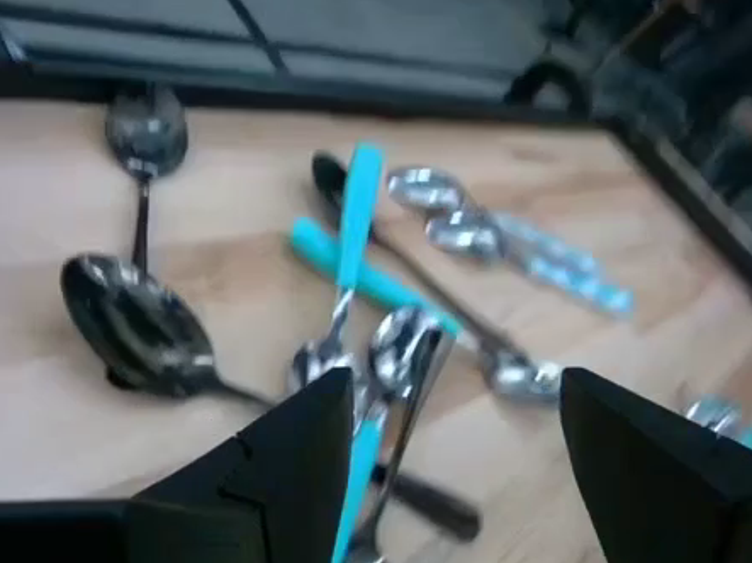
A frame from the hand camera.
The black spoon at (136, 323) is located 143 mm from the end effector's fingertips.
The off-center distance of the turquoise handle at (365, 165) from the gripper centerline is 36 mm to the left.
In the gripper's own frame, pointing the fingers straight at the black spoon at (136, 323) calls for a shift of 110 mm to the left and 22 mm down.
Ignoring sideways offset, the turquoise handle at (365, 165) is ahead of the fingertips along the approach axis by 241 mm.
